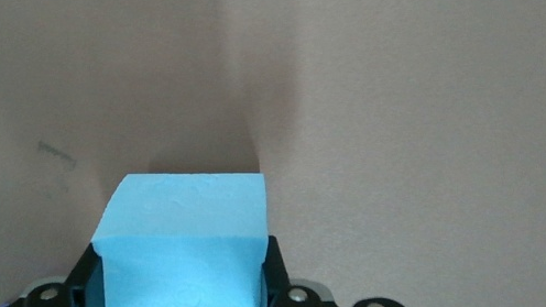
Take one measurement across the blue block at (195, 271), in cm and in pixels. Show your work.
True span ≈ 5.2 cm
Edges: (102, 271), (262, 271)
Span in pixels = 262 − 102 = 160 px
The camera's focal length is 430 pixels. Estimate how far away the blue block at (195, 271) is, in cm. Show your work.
Distance from the camera = focal length × true span ÷ span in pixels = 430 × 5.2 ÷ 160 = 14.0 cm
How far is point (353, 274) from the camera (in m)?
0.199
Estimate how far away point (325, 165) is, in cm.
19.2
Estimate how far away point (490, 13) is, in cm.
17.8
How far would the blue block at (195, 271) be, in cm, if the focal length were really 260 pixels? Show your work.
Distance from the camera = focal length × true span ÷ span in pixels = 260 × 5.2 ÷ 160 = 8.4 cm
